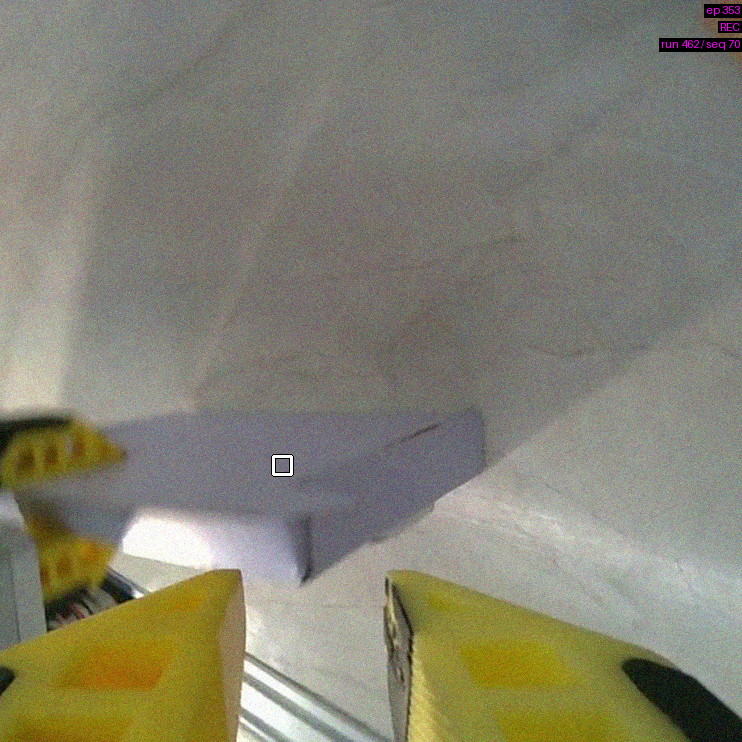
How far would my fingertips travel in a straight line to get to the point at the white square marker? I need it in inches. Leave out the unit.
5.6
